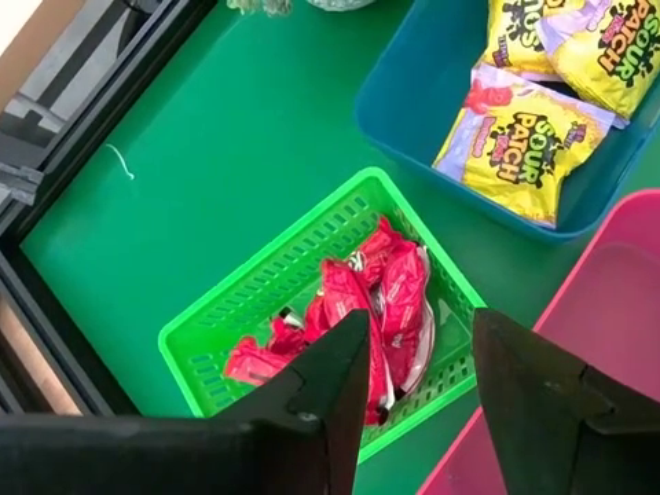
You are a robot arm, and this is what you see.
Query: Give me the depth of the surface at [483, 436]. (Unit: centimetres)
Result: 23.5 cm
Query: Taking depth into account, what's the distance between the surface at [565, 341] and the surface at [237, 194]? (Unit: centimetres)
Result: 22.4 cm
Query: Depth to the surface at [414, 85], please. (Unit: centimetres)
Result: 25.4 cm
Query: How far is the surface at [565, 341] from where the picture was taken? (Unit: centimetres)
Result: 22.9 cm
Query: How far away does the surface at [237, 194] sit from the point where this was shot? (Unit: centimetres)
Result: 31.1 cm
Query: Could you tell me how far apart the surface at [414, 85] and the surface at [602, 308] really are? (Unit: centimetres)
Result: 16.1 cm
Query: Give me the depth of the surface at [602, 308]. (Unit: centimetres)
Result: 22.5 cm
Query: Can you tell how far the surface at [380, 72] is from the camera? (Unit: centimetres)
Result: 21.9 cm
